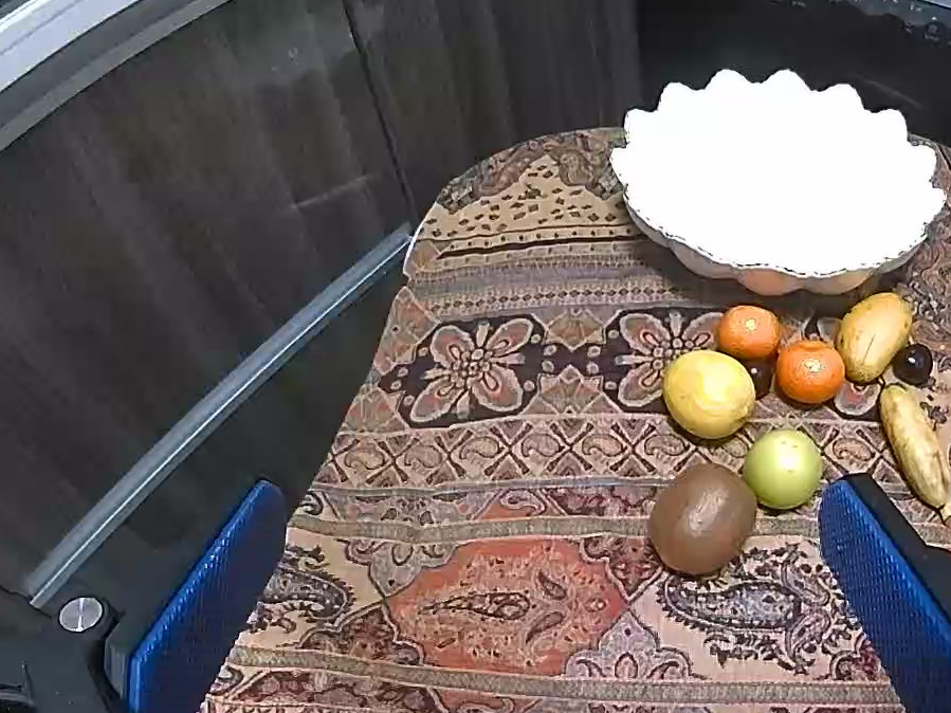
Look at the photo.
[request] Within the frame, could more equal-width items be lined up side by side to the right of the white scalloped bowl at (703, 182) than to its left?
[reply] No.
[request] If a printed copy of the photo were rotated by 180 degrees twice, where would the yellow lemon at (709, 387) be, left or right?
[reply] Right.
